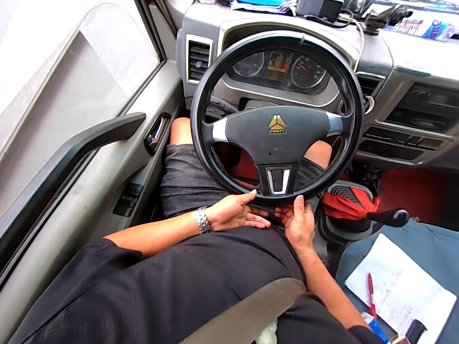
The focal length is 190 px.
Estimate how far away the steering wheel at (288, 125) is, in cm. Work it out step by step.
Edges: (279, 30), (279, 204)
Real size: about 46.0 cm
Size in pixels = 204 - 30 = 174 px
Depth = focal length * real size / size in pixels = 190 * 46.0 / 174 = 50.2 cm
